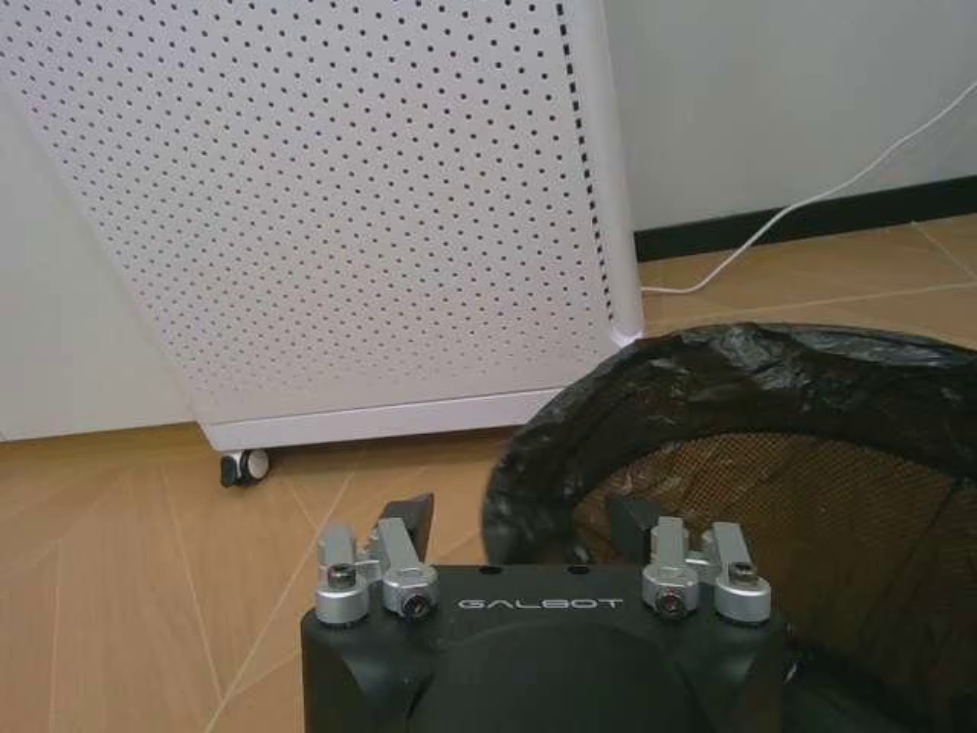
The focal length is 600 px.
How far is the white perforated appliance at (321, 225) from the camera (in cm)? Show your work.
Actual size: about 54.2 cm
Edges: (93, 225), (628, 225)
Apparent size = 628 - 93 = 535 px
Distance = focal length * actual size / apparent size = 600 * 54.2 / 535 = 60.8 cm
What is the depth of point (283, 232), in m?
0.586
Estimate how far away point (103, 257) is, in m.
0.701
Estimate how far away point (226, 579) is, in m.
0.670
